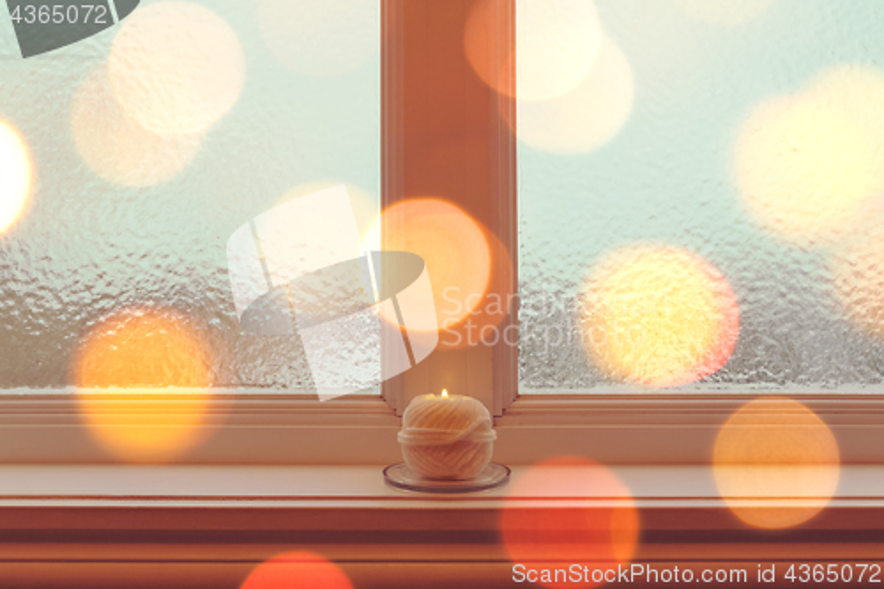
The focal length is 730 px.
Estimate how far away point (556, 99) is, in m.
0.767
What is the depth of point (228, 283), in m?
0.756
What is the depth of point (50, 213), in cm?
76.1
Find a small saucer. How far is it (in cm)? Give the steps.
Location: (446, 487)
Edges: (384, 480), (508, 480)
Size in the image = 508 - 384 = 124 px
True size: about 10.6 cm
Distance = focal length * true size / size in the image = 730 * 10.6 / 124 = 62.4 cm
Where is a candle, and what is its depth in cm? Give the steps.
Location: (446, 436)
Edges: (402, 428), (492, 444)
Size in the image = sqrt((492 - 402)^2 + (444 - 428)^2) = 91 px
True size: about 7.5 cm
Distance = focal length * true size / size in the image = 730 * 7.5 / 91 = 60.2 cm
